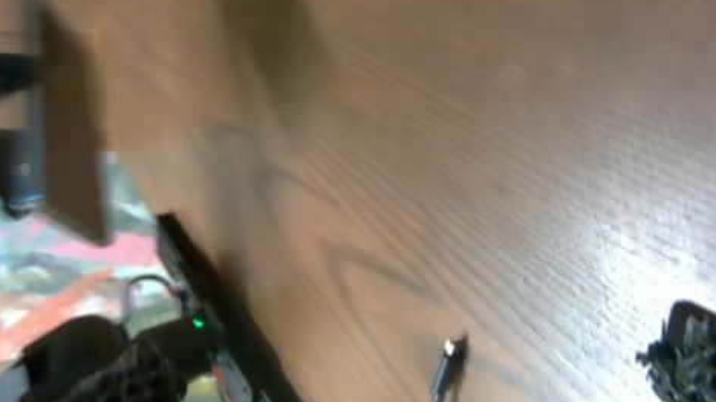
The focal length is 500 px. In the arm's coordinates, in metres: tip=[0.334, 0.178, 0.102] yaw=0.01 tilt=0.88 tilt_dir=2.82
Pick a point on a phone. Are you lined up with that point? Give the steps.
Phone: at (66, 123)
Where the gripper would land if it went straight down: (649, 244)
Offset right in the image ≈ -0.346 m
Offset up in the image ≈ 0.028 m
Image right, in the arm's axes = (cos(yaw), sin(yaw)) = (cos(0.01), sin(0.01)) = (1.000, 0.010)
Image up, in the arm's axes = (-sin(yaw), cos(yaw)) = (-0.010, 1.000)
Move = offset right × image right + offset up × image up = -0.346 × (1.000, 0.010) + 0.028 × (-0.010, 1.000) = (-0.346, 0.025) m
Target = tip + move = (0.334, 0.178) + (-0.346, 0.025) = (-0.012, 0.203) m
Distance to move = √((-0.346)² + 0.025²) = 0.347 m
Lined up (within 0.02 m)? 0.347 ≥ 0.02, so no
